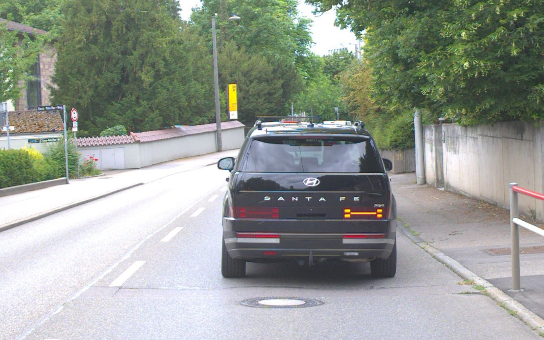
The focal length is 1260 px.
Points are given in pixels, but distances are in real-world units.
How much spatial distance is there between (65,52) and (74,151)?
60.4 feet

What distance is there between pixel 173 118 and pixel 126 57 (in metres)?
4.38

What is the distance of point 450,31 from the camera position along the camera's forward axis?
19201 millimetres

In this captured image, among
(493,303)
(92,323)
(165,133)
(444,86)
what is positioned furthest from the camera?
(165,133)

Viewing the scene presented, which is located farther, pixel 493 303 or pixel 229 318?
pixel 493 303

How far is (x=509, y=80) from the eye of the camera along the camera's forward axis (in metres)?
18.4

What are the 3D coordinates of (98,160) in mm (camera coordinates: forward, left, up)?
(59343, 8144, 469)

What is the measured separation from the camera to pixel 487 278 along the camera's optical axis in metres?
13.7

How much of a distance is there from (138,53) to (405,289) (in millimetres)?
63380

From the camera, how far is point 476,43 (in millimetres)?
18590

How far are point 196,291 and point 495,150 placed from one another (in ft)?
40.5

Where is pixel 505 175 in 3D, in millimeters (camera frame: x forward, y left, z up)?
(23162, -4300, -94)

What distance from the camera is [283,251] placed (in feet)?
41.0

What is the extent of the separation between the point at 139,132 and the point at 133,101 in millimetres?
1945

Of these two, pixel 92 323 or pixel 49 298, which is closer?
pixel 92 323

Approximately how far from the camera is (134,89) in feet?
243

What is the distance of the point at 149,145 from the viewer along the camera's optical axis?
65.5m

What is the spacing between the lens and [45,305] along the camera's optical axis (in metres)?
12.1

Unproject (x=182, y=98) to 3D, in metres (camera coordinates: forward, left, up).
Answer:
(73.42, 5.19, 4.15)

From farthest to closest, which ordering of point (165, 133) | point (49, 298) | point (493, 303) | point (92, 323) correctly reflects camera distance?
point (165, 133), point (49, 298), point (493, 303), point (92, 323)

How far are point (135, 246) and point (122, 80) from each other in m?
55.1

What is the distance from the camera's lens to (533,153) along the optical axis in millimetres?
20535

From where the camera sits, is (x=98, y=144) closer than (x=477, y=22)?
No
